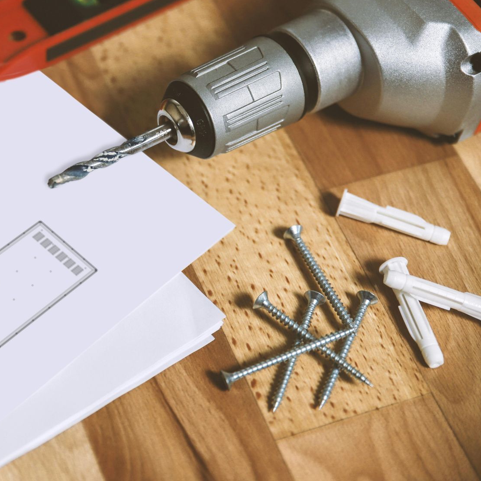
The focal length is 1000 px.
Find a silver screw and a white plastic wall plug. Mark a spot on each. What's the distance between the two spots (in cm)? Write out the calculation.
Silver screw: at (287, 356), depth ≈ 36.3 cm
White plastic wall plug: at (446, 296), depth ≈ 37.5 cm
Gap across the image ≈ 6.5 cm
Depth gap = 37.5 − 36.3 = 1.2 cm
Straight-line distance = √(gap across the image² + depth gap²) = √(6.5² + 1.2²) = 6.6 cm
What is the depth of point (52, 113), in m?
0.398
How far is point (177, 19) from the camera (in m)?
0.449
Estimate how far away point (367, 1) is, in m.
0.393
